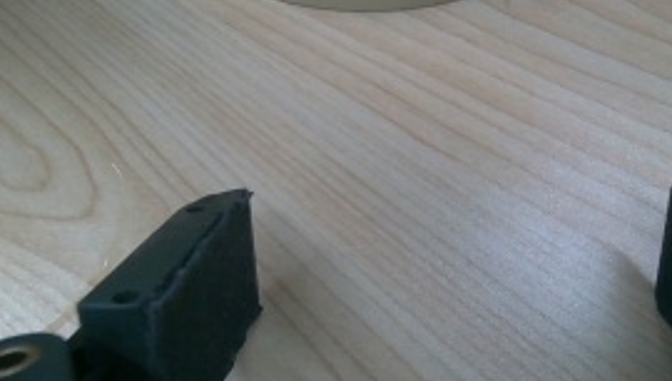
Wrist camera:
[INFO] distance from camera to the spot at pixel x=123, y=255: 11 centimetres
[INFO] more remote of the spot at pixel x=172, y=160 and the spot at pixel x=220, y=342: The spot at pixel x=172, y=160
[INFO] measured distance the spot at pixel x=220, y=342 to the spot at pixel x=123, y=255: 5 centimetres
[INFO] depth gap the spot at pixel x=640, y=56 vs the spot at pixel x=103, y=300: 6 centimetres
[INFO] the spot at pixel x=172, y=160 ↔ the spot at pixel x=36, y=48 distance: 5 centimetres
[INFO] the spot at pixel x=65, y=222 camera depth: 12 centimetres
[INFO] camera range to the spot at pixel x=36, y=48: 15 centimetres
